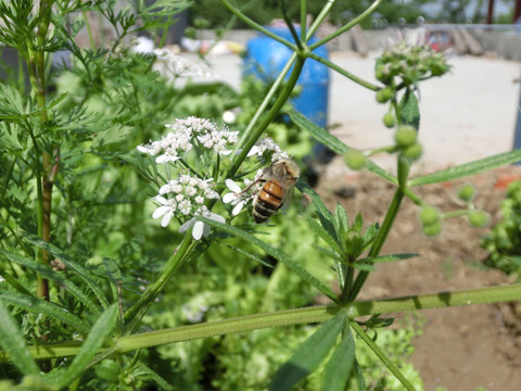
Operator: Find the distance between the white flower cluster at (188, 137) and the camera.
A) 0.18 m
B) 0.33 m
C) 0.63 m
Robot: A
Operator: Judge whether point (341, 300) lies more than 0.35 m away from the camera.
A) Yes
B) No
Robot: B
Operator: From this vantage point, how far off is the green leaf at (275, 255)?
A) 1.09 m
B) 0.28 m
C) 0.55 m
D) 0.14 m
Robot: D
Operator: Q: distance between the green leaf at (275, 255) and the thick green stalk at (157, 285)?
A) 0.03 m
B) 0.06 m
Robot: A
